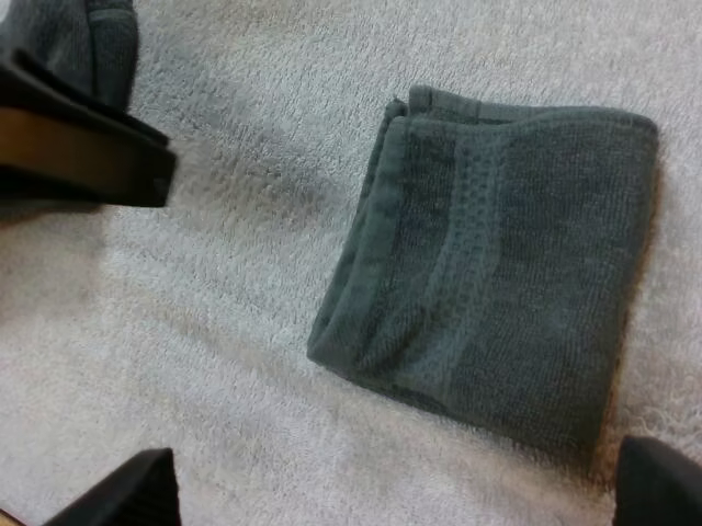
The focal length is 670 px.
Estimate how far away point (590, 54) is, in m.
0.32
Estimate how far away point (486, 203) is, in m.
0.32
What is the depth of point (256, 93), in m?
0.41
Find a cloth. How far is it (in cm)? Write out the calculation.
Position in the image: (474, 306)
Opposite edges: (447, 414), (526, 107)
Size in pixels = √((526 - 447)² + (414 - 107)²) = 317 px
Real size ≈ 15.4 cm
Depth = focal length × real size / size in pixels = 670 × 15.4 / 317 = 32.5 cm
